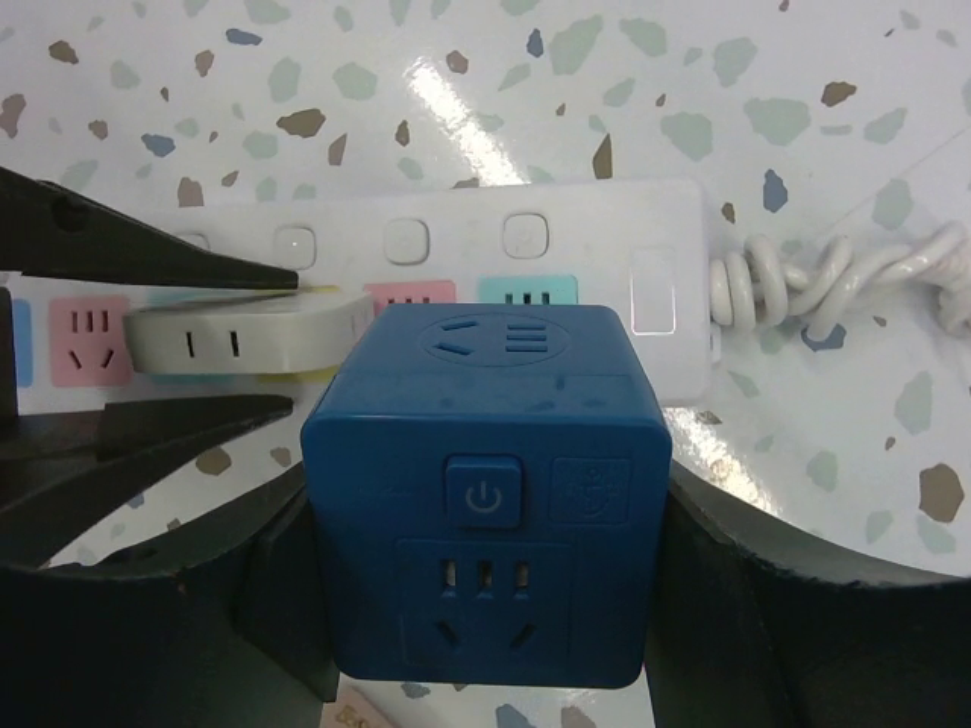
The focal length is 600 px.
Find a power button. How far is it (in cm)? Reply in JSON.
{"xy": [483, 484], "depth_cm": 9.3}
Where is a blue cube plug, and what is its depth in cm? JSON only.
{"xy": [487, 443], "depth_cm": 9.2}
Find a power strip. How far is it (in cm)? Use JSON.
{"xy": [622, 243], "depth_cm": 20.0}
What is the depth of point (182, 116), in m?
0.252
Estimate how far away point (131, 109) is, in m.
0.255
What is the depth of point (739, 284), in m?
0.208
